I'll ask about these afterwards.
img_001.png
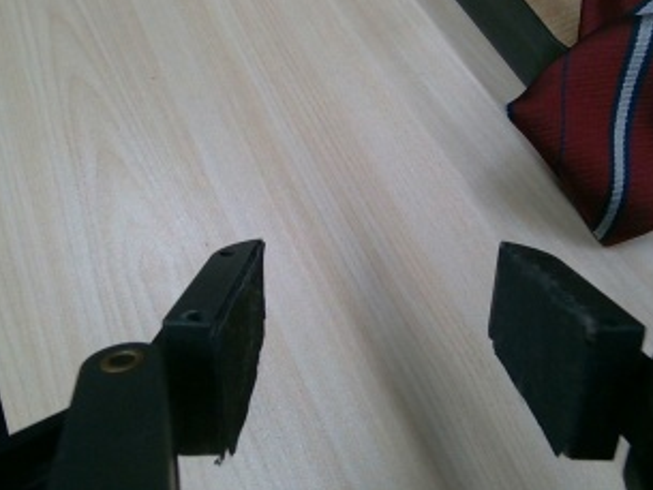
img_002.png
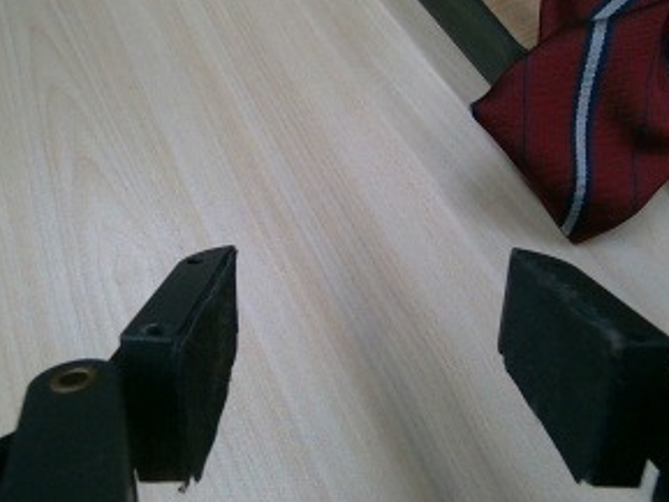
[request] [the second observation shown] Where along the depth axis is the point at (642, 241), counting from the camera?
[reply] 6.8 inches
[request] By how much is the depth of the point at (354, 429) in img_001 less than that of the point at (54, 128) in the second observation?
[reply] 2.5 inches
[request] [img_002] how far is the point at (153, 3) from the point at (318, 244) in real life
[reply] 5.8 inches
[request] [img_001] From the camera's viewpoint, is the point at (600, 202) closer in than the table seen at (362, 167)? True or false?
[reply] true
